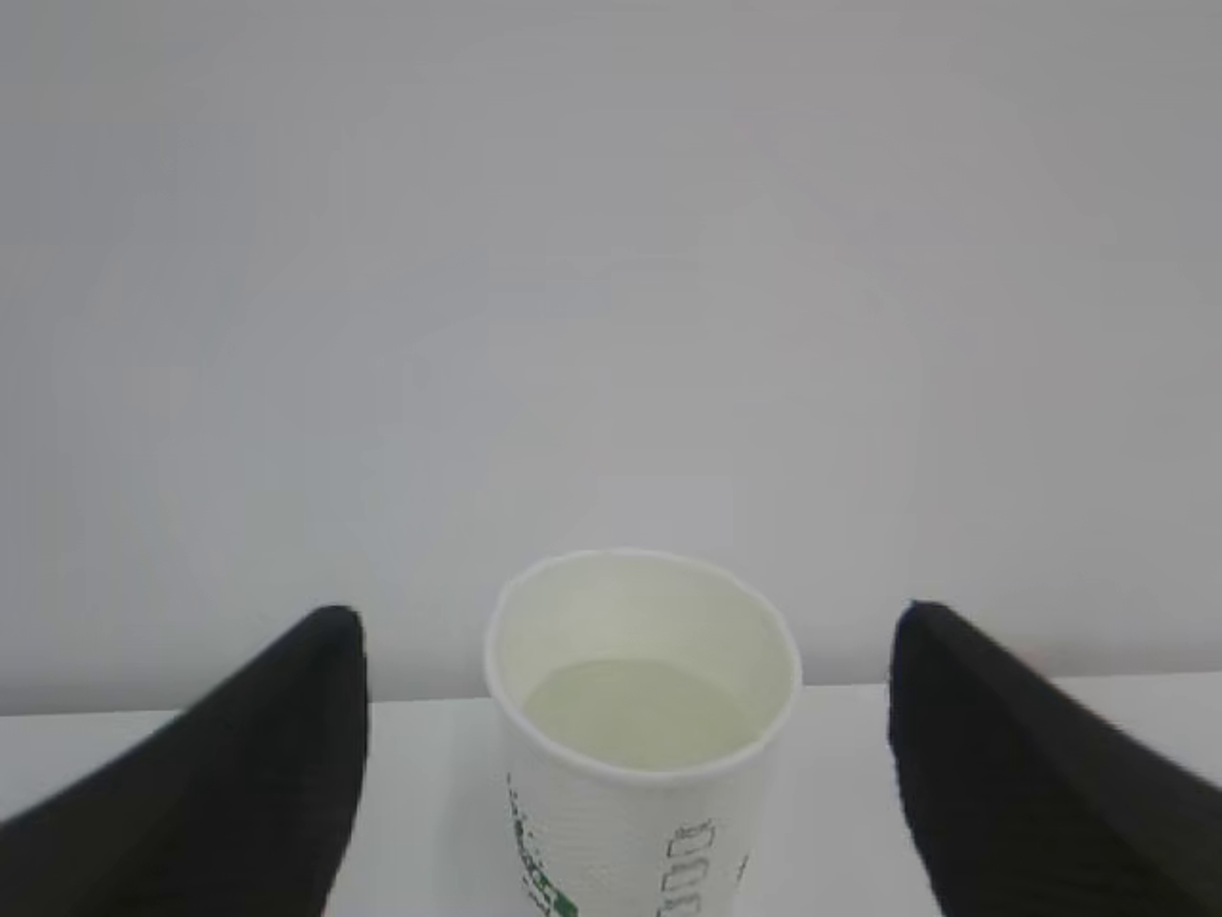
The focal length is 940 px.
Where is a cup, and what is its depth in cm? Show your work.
Pixel: (648, 820)
Edges: (503, 733), (787, 733)
Size in the image = 787 − 503 = 284 px
Actual size ≈ 6.8 cm
Depth = focal length × actual size ÷ size in the image = 940 × 6.8 ÷ 284 = 22.5 cm
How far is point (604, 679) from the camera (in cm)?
28.8
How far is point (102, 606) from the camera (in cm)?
38.6
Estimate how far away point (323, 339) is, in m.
0.334
